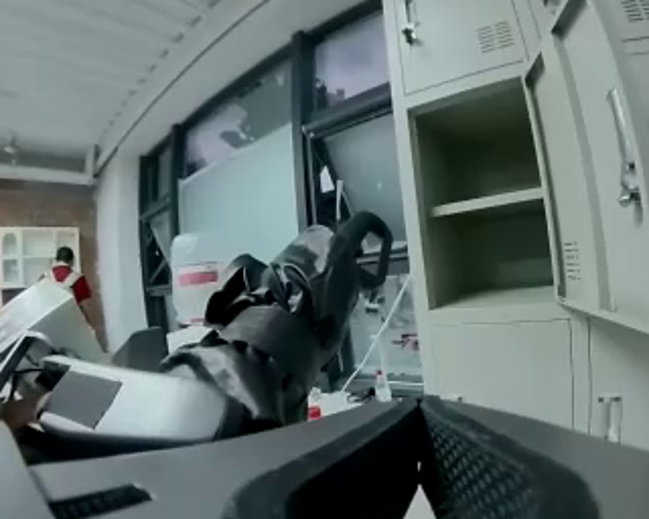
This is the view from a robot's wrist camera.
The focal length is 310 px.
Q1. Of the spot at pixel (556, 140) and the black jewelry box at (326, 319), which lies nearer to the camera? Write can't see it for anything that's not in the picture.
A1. can't see it

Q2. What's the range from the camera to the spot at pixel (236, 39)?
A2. 192.5 cm.

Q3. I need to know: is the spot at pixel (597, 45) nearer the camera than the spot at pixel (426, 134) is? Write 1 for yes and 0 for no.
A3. 1

